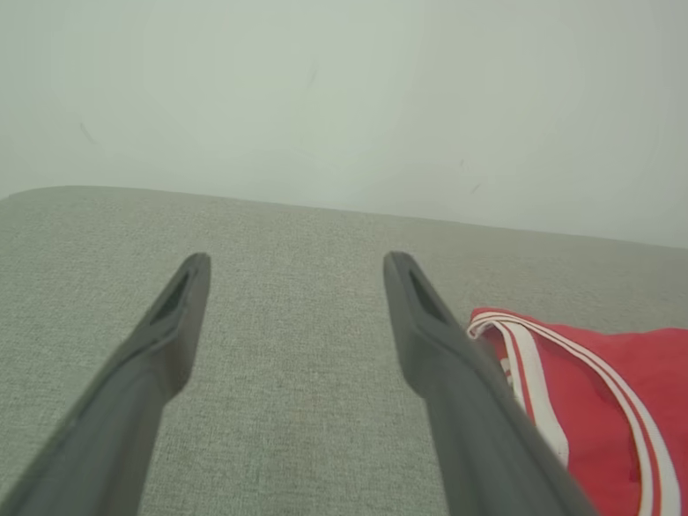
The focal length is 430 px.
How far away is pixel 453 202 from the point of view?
0.677m

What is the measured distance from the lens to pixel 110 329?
25.7 cm

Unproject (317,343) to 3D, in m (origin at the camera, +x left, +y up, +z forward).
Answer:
(0.017, -0.055, 0.277)

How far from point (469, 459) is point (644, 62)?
72.3 cm

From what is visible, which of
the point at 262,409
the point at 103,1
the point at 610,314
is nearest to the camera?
the point at 262,409

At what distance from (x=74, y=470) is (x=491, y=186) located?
0.682 metres

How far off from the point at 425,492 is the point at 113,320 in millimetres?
209

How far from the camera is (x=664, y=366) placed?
27.3cm

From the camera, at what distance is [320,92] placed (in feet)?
1.899

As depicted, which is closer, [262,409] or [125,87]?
[262,409]

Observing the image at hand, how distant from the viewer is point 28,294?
0.276 meters

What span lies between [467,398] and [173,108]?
59.9cm

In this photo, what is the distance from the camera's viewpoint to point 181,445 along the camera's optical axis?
0.671 ft

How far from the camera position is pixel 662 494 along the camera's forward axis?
21.1 centimetres

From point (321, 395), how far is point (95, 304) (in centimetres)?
16.6

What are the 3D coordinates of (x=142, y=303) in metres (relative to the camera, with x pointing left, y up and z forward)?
(0.139, -0.031, 0.283)

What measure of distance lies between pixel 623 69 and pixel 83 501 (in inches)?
29.43

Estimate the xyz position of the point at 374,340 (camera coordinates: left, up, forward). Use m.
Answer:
(-0.020, -0.054, 0.288)

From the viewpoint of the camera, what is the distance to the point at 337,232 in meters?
0.423

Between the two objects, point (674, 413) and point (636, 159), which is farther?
point (636, 159)

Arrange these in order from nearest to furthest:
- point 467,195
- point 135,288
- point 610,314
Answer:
point 135,288 → point 610,314 → point 467,195

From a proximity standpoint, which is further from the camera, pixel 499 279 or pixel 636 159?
pixel 636 159

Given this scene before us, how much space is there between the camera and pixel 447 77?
58.8cm
